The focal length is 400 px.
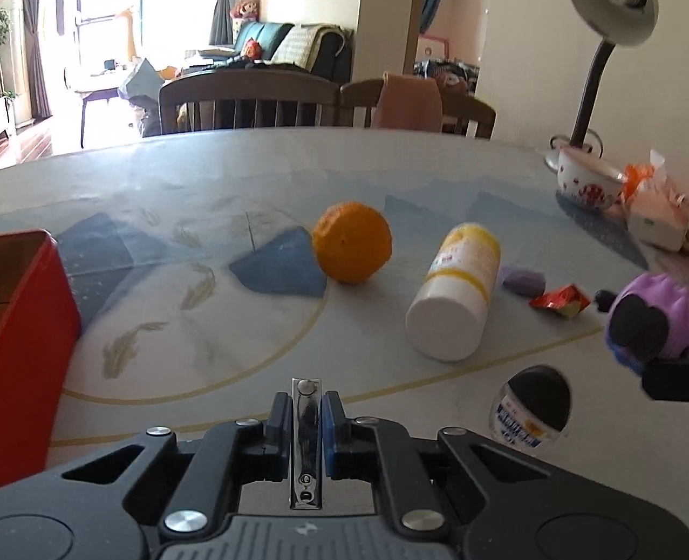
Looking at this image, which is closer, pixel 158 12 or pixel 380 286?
pixel 380 286

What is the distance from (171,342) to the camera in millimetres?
219

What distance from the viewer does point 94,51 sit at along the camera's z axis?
3476 mm

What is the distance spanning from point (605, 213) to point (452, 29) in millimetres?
5289

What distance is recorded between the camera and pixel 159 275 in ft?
0.873

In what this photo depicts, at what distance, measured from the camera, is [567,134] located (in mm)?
864

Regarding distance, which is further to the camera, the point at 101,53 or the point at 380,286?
the point at 101,53

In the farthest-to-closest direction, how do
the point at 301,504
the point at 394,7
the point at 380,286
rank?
the point at 394,7, the point at 380,286, the point at 301,504

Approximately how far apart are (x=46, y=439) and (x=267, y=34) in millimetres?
3247

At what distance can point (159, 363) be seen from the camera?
204 millimetres

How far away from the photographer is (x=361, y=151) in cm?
52.4

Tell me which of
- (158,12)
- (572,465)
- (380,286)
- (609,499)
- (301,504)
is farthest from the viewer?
(158,12)

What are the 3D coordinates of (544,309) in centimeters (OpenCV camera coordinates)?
(15.8, 2.1, 29.1)

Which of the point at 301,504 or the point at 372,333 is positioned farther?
the point at 372,333

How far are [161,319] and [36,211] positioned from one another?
24.7cm

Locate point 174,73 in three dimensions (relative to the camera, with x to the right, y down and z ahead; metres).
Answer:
(-1.428, -1.840, 2.974)

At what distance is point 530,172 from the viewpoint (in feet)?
1.914

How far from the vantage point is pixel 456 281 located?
0.225 m

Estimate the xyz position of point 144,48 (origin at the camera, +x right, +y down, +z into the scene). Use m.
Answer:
(-2.204, -2.723, 3.684)

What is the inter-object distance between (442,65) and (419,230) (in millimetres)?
3570

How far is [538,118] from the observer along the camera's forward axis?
3.096 feet

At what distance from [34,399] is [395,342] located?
204mm

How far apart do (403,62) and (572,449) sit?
2.227 m
